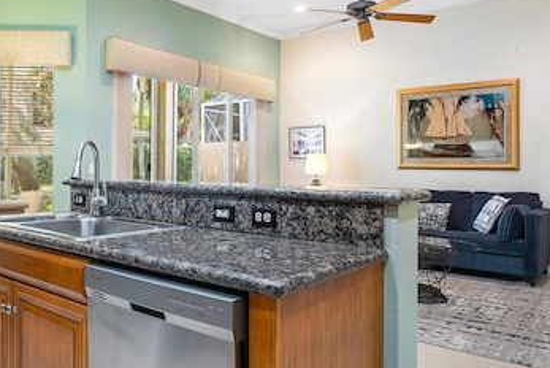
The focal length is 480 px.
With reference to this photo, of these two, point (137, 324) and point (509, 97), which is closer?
point (137, 324)

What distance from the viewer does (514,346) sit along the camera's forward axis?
3.28 metres

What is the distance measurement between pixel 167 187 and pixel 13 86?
3.14 metres

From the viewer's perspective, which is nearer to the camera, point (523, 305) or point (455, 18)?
point (523, 305)

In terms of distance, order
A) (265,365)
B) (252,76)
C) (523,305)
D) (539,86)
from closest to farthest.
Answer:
1. (265,365)
2. (523,305)
3. (539,86)
4. (252,76)

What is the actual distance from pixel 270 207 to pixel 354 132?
4.97 m

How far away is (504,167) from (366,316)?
4.69 m

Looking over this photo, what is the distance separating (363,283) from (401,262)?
0.19 m

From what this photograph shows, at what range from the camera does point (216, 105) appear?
21.2 ft

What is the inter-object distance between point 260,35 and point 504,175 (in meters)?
3.49

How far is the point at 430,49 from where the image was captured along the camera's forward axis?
600cm

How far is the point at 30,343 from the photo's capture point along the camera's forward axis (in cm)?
166

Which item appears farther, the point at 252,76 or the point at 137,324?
the point at 252,76

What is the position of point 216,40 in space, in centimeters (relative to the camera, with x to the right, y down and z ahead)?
(-76, -181, 599)

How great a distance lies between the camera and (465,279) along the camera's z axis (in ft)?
16.8

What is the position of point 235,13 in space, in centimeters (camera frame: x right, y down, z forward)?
(-53, -220, 614)

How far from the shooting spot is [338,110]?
665cm

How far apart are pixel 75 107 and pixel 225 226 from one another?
10.1ft

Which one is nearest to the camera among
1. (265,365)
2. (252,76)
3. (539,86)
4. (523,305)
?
(265,365)

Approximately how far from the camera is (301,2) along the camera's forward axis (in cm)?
584

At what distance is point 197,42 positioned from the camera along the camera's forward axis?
18.7 ft

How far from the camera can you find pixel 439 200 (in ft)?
18.7

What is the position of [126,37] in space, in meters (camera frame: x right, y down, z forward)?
(-1.54, -1.51, 4.75)
